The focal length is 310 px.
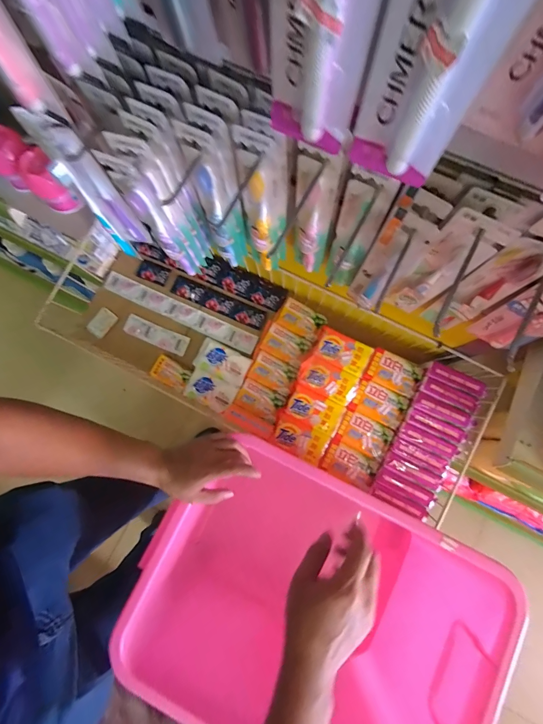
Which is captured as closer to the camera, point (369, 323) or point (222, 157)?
point (222, 157)

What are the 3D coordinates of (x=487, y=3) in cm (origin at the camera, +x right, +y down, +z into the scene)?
(7.9, -13.1, 11.2)

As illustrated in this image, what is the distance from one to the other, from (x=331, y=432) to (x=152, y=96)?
0.58 m

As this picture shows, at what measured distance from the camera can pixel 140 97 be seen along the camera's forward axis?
1.015 ft

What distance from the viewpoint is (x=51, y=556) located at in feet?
1.51

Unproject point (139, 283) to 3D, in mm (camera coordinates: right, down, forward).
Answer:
(-327, -195, 761)

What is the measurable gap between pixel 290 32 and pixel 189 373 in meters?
0.61

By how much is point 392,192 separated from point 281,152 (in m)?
0.12

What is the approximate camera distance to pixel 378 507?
486 millimetres

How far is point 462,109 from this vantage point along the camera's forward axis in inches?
6.06

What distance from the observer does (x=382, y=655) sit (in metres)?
0.66

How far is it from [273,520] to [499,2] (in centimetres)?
91.5

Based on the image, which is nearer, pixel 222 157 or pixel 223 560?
pixel 222 157

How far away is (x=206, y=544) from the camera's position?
0.79 m

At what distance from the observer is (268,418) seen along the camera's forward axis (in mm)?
678

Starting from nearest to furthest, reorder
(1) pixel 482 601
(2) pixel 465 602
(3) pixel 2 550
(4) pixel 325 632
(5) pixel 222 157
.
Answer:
(4) pixel 325 632, (5) pixel 222 157, (3) pixel 2 550, (1) pixel 482 601, (2) pixel 465 602

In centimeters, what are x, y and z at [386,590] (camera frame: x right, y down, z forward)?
(27.4, 54.6, 73.3)

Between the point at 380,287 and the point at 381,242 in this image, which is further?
the point at 380,287

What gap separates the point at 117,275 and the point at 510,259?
2.555 ft

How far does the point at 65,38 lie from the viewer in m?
0.21

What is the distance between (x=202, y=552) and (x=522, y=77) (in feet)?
3.06

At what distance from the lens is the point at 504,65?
0.17 metres

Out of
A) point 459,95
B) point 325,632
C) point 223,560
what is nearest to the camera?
point 459,95
